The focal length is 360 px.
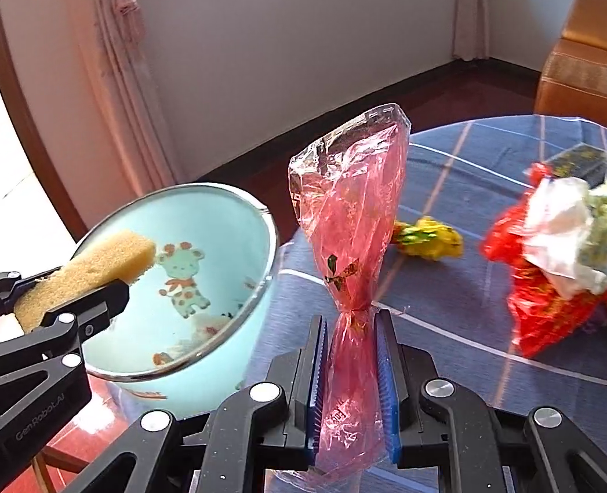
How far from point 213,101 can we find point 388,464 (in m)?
1.26

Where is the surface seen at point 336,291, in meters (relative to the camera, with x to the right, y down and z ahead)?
(0.010, 0.015, 0.114)

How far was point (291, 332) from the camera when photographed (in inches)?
8.12

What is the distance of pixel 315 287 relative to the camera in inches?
9.00

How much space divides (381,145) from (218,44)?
1.22 metres

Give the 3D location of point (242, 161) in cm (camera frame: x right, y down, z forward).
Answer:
(-25.0, -33.7, 139.2)

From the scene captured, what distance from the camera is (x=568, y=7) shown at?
4.623 ft

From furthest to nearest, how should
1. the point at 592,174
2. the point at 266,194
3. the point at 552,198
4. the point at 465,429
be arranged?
the point at 266,194
the point at 592,174
the point at 552,198
the point at 465,429

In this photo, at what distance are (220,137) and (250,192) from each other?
0.25 metres

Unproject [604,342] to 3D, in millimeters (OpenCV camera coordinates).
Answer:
(192, 65, 164)

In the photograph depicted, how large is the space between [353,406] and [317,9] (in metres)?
1.54

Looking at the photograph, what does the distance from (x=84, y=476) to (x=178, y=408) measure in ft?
0.82

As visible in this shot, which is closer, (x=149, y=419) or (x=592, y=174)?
(x=149, y=419)

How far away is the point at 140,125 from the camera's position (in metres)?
0.91

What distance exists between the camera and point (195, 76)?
1.09m

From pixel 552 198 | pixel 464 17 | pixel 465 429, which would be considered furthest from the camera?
pixel 464 17

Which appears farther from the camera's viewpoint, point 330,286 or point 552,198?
point 552,198

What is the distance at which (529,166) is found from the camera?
0.976 feet

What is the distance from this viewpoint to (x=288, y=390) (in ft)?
0.28

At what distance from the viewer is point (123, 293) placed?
0.534ft

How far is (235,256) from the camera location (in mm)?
406

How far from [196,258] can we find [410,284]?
280 mm

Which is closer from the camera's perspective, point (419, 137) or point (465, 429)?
point (465, 429)
